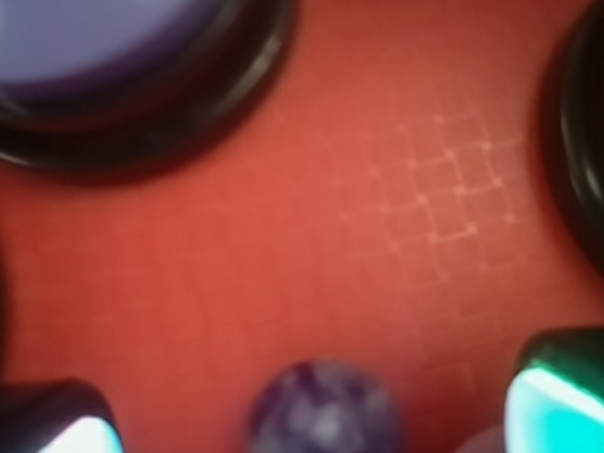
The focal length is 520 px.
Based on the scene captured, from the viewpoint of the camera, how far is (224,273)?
107mm

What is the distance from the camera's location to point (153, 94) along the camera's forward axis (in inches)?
3.64

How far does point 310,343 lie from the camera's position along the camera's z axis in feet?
0.34

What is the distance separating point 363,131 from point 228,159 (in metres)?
0.03

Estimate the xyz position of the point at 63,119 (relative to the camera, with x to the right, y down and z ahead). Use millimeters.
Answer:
(-42, -19, 91)

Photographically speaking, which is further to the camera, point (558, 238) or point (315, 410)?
point (558, 238)

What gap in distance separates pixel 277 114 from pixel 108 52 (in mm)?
41

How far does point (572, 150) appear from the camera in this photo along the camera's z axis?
97 mm

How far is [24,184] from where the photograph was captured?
0.365ft

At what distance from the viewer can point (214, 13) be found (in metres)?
0.09

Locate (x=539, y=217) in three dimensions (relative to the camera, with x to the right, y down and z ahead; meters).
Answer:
(0.051, -0.002, 0.108)

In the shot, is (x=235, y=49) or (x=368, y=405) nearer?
(x=368, y=405)

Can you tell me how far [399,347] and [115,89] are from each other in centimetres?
7.2

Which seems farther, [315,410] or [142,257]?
[142,257]

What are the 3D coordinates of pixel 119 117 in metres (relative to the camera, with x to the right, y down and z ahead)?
(-0.033, -0.020, 0.094)

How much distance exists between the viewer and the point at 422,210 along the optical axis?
0.11 m

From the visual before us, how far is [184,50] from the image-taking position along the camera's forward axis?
0.09 metres

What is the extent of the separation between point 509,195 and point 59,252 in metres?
0.10

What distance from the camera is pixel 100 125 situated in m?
0.09

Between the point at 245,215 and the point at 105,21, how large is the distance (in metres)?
0.05

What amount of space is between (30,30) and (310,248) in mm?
64
